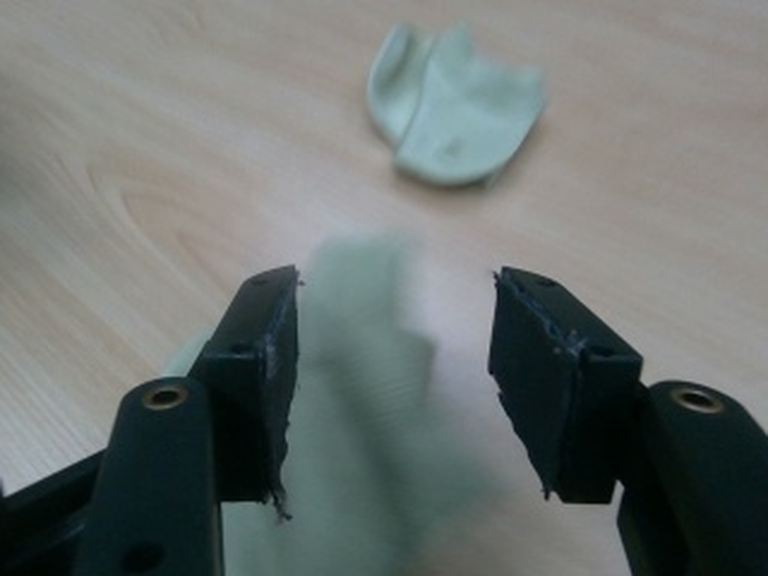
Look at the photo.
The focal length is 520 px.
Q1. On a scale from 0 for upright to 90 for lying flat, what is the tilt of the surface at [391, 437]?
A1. About 89 degrees.

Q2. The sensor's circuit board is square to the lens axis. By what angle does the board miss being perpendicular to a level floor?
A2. About 55 degrees.

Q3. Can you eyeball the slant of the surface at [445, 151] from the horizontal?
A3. About 5 degrees.

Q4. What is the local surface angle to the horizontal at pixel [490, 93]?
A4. About 19 degrees.

